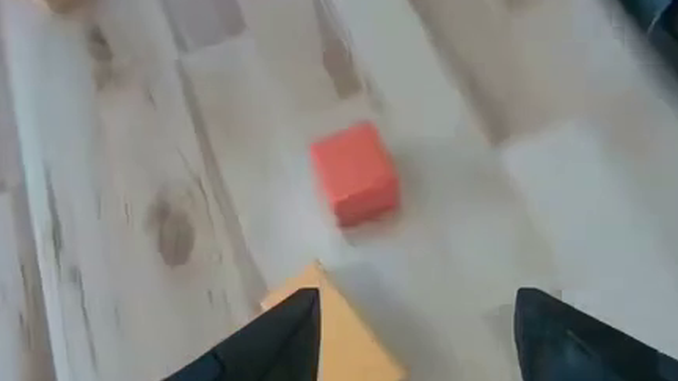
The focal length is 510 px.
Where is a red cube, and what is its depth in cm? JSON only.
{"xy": [353, 174], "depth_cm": 20.9}
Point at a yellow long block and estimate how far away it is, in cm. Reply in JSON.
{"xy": [346, 361], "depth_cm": 19.9}
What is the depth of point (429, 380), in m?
0.209
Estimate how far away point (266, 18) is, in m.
0.280
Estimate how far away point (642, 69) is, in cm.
25.3
